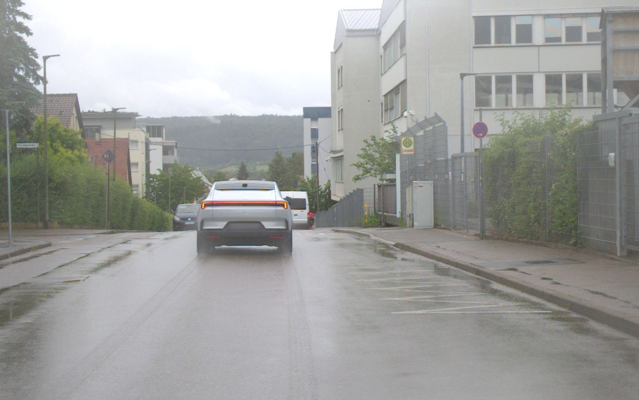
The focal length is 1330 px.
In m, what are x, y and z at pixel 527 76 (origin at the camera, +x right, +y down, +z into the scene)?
(11.22, -6.62, 72.22)

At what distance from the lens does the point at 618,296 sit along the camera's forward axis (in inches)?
625

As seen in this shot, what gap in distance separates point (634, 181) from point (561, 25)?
52.2 m

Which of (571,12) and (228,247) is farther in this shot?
(571,12)

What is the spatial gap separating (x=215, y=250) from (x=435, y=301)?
10.8 m

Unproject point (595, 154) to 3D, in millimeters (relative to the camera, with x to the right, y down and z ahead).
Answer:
(4847, -788, 23448)

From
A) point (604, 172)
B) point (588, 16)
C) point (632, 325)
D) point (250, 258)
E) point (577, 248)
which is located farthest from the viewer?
point (588, 16)

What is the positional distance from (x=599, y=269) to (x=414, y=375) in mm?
10640

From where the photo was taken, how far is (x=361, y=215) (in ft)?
260

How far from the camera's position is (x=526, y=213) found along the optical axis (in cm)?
2937

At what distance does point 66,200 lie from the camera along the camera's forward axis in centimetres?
4881

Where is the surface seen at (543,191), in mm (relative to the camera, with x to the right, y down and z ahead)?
(4665, -184, 27840)

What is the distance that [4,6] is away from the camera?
164ft

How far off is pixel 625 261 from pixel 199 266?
23.8 ft

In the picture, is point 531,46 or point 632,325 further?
point 531,46

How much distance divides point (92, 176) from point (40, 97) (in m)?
5.84

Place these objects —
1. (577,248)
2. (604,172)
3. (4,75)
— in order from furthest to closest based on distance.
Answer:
(4,75) > (577,248) > (604,172)

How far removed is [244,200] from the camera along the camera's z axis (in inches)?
1047

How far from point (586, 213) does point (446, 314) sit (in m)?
9.81

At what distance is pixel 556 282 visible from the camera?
60.7ft

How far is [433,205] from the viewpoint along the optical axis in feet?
138

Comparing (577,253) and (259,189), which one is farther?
(259,189)

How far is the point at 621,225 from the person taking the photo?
71.9ft
